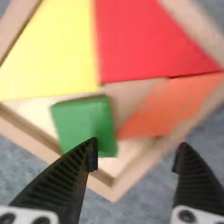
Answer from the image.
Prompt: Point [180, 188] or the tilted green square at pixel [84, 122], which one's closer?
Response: The nearer one is point [180, 188].

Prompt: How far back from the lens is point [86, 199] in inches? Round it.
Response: Roughly 6 inches from the viewpoint.

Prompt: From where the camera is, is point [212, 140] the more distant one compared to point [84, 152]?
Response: Yes.

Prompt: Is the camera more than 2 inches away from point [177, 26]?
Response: Yes.

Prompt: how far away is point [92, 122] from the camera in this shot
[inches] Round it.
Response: 5 inches, roughly.

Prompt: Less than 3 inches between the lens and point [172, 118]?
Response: No.

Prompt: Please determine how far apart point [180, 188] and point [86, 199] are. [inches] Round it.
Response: Estimated: 4 inches.

